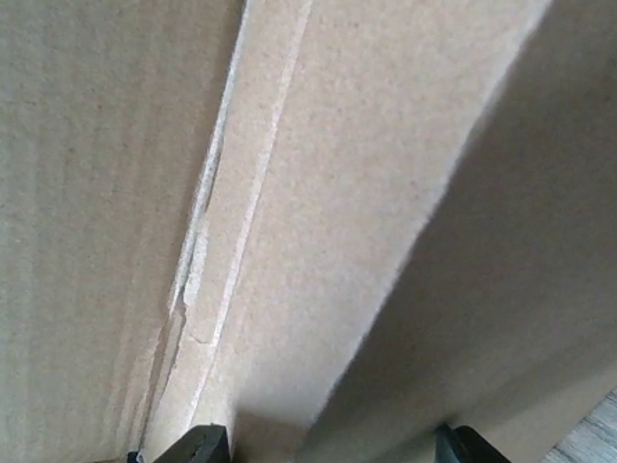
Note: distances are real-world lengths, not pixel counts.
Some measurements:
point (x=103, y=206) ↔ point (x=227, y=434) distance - 44 millimetres.
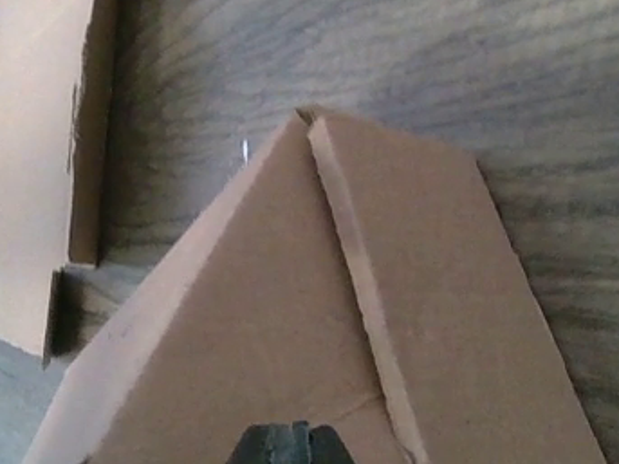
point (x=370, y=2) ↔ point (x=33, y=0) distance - 429 millimetres.
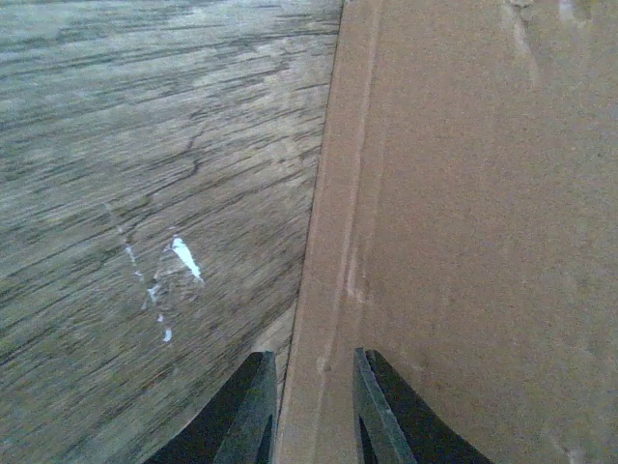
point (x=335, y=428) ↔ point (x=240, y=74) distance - 95 millimetres.
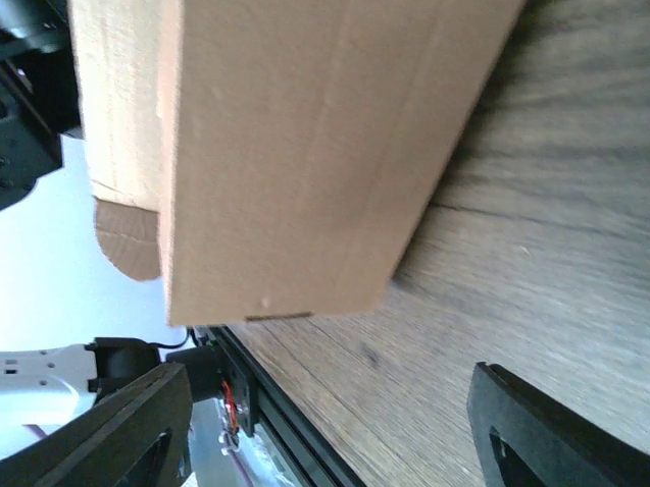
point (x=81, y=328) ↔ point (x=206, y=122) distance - 720 millimetres.
